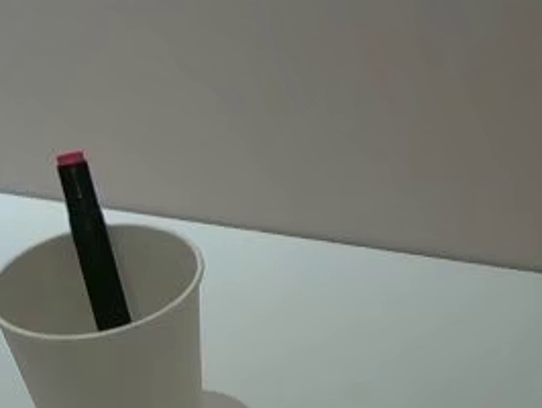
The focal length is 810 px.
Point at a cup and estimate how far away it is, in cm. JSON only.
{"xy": [109, 364], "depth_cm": 30.6}
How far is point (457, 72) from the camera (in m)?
0.485
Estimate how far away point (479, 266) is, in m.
0.542
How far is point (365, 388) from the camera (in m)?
0.440
